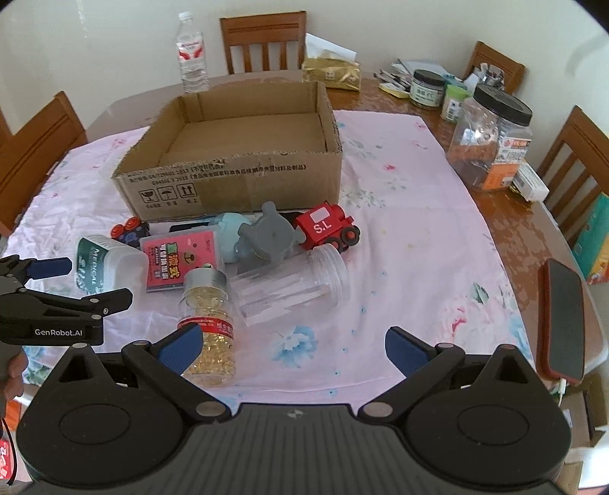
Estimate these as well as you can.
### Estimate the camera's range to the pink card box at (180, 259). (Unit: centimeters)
25.3 centimeters

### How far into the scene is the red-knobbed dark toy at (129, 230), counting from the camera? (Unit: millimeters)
274 millimeters

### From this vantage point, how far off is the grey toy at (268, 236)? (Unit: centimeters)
21.3 centimeters

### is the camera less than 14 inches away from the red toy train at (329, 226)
Yes

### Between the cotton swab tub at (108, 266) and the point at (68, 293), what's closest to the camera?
The cotton swab tub at (108, 266)

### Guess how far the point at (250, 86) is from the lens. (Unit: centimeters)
40.0 centimeters

